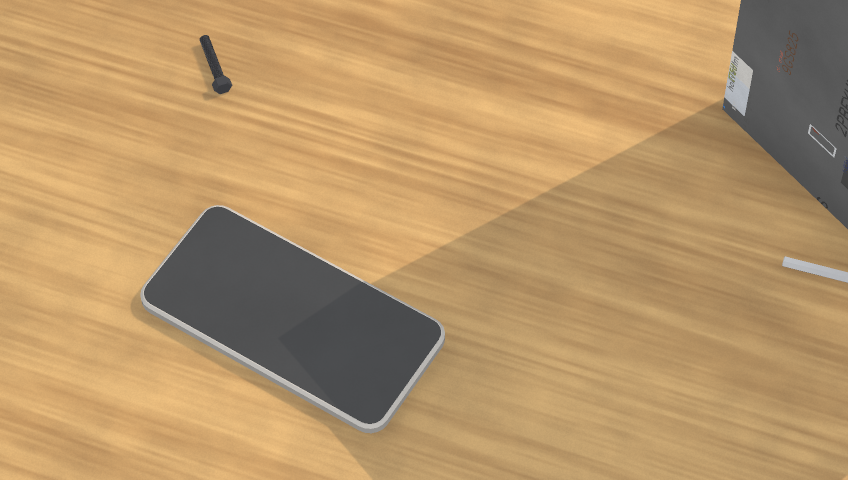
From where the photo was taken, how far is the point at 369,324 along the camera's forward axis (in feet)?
3.88

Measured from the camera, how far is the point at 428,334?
3.865 ft

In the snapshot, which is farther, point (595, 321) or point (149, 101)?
point (149, 101)

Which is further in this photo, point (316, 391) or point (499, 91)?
point (499, 91)

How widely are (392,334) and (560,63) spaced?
7.97 inches

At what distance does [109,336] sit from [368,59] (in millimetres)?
223

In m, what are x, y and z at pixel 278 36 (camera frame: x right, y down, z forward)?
(-0.083, -0.116, 1.291)

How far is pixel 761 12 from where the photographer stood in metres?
1.17

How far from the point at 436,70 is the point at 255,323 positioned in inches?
7.61

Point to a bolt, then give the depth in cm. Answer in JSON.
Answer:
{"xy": [215, 67], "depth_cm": 127.1}

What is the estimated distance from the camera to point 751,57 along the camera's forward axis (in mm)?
1200

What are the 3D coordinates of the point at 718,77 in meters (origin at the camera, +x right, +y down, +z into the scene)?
(0.166, -0.091, 1.272)

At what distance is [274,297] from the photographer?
1.19 metres

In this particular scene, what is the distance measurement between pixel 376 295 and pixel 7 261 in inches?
7.90

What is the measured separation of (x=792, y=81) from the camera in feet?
3.87

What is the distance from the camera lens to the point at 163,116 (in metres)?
1.26

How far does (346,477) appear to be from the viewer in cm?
114.4

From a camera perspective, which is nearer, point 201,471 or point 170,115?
point 201,471
